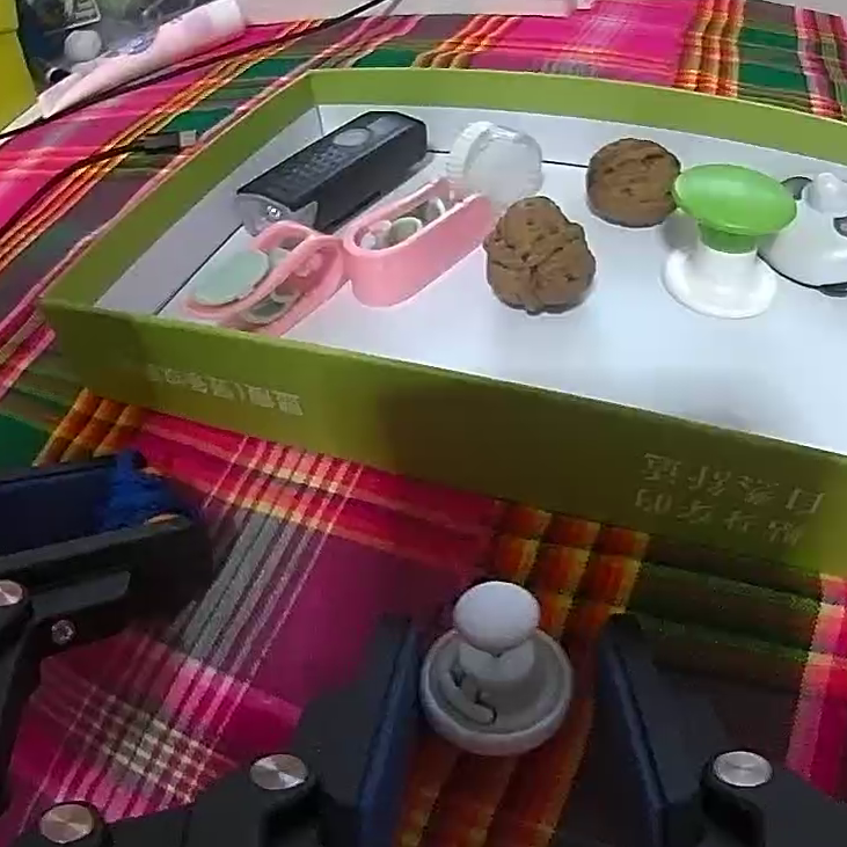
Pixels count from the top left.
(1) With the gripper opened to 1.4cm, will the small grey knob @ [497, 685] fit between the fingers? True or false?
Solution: False
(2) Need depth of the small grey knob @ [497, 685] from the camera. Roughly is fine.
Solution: 11cm
